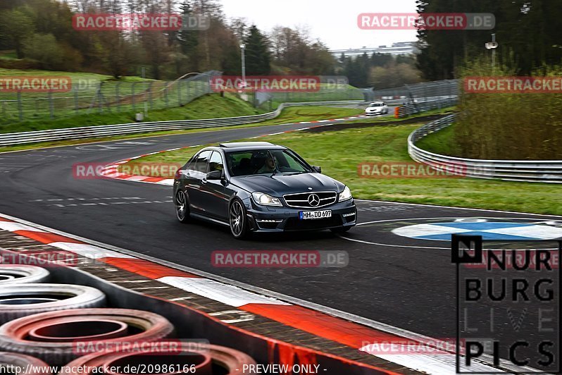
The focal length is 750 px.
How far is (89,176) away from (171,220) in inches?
447

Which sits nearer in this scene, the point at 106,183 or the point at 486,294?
the point at 486,294

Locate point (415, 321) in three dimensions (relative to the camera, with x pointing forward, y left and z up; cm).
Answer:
(643, -115, -115)

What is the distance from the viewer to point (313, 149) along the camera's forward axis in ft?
121

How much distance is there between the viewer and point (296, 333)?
5.29 m

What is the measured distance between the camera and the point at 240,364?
4394 millimetres

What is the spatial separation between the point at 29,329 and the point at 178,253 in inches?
206

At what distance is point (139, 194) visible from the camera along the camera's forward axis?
18.5m

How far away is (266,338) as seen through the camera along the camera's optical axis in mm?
4683

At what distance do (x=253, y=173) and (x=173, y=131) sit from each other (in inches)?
1667

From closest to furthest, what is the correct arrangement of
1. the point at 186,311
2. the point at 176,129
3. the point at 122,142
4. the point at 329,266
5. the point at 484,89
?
the point at 186,311 < the point at 329,266 < the point at 484,89 < the point at 122,142 < the point at 176,129

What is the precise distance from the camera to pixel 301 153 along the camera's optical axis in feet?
115

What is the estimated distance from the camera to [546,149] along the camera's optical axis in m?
26.6

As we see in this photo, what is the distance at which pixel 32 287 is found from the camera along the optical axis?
6.46 metres

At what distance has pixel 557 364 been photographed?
4.97 metres

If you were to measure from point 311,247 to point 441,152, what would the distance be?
86.8ft

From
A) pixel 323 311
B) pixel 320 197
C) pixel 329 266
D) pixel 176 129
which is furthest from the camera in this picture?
pixel 176 129

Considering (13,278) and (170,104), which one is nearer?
(13,278)

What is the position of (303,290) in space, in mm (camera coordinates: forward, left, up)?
(7882, -232, -1081)

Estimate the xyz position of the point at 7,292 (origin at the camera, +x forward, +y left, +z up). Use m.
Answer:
(6.35, 2.31, -0.89)

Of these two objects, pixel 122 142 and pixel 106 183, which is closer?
pixel 106 183

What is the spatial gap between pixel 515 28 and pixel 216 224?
60219 mm

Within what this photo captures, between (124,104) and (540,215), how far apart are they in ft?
153
